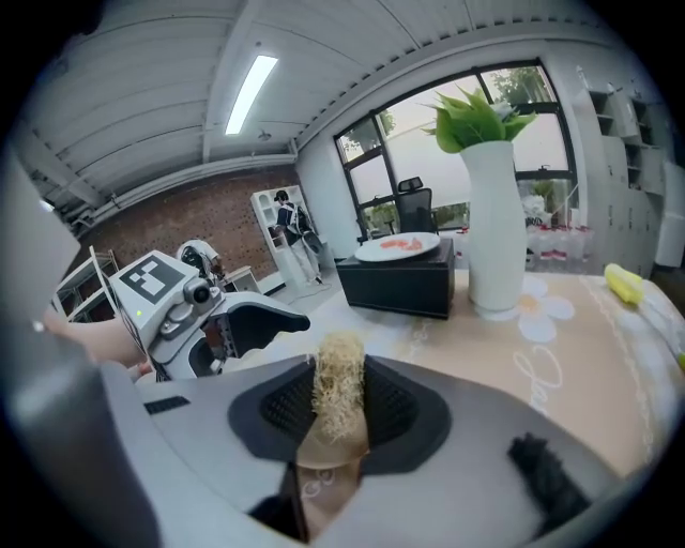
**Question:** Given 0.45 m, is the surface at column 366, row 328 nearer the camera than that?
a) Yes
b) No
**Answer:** a

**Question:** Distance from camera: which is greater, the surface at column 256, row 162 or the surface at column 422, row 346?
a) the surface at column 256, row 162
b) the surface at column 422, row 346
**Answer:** a

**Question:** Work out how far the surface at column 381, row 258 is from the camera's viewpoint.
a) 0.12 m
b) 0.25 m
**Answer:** b

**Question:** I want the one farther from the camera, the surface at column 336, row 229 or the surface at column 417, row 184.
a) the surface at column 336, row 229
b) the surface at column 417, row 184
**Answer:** a

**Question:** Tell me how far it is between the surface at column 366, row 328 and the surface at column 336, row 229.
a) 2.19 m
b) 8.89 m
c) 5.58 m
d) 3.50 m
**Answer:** d

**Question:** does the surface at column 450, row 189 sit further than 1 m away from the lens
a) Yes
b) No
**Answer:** a

